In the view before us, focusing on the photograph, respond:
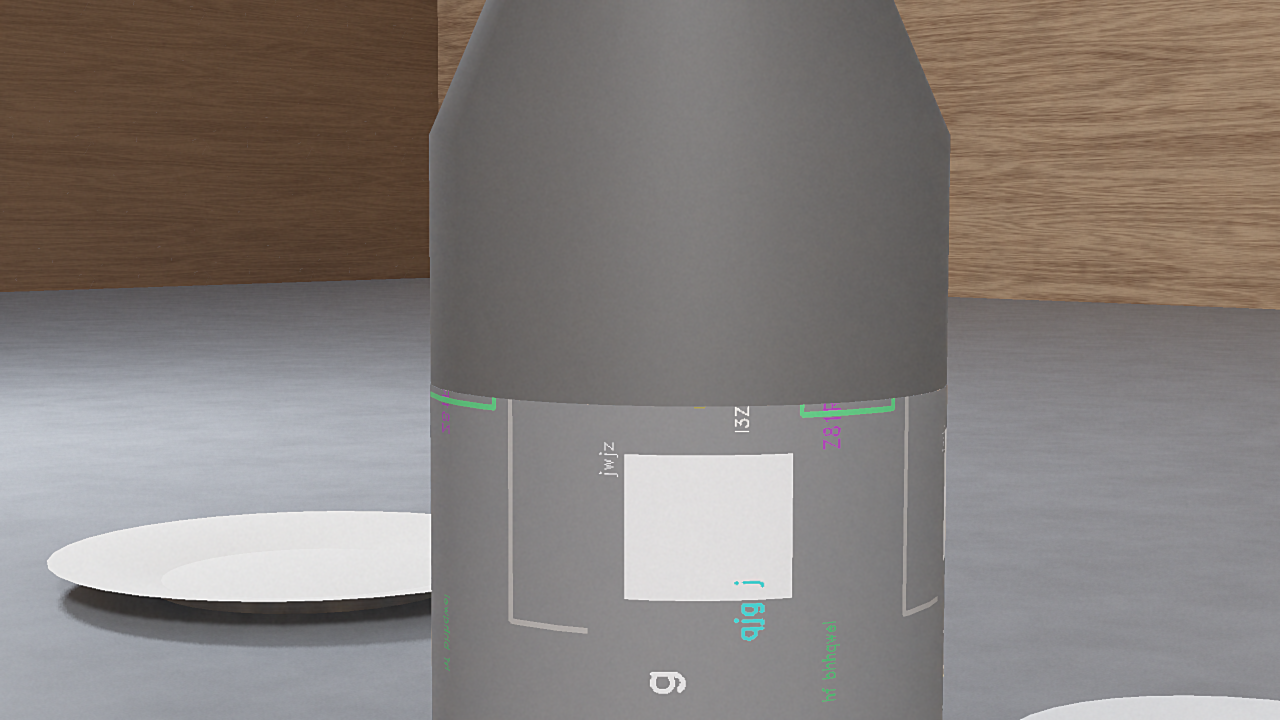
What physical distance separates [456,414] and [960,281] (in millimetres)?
3633

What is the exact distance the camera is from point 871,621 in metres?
0.258

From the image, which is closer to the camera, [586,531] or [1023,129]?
[586,531]

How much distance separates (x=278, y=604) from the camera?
0.820 metres

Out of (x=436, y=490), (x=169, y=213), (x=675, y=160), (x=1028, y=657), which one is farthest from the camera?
(x=169, y=213)

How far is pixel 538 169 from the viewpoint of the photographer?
0.823 feet

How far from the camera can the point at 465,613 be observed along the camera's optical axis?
0.266 metres

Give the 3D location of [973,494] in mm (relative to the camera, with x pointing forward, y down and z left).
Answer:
(1185, 83, -206)

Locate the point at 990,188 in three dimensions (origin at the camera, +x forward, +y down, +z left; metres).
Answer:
(3.774, -0.337, -0.688)

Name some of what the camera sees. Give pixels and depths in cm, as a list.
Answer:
- plate (263, 561): 93.4 cm

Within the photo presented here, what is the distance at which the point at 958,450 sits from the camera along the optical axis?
140.1 cm

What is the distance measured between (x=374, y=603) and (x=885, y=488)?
60.3 centimetres

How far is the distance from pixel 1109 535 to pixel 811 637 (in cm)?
81.9

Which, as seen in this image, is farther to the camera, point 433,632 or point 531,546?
point 433,632

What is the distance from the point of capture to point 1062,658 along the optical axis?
2.470ft

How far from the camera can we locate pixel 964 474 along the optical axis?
4.181 ft

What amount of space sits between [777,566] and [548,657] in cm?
3.3

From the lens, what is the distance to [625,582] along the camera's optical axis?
250mm
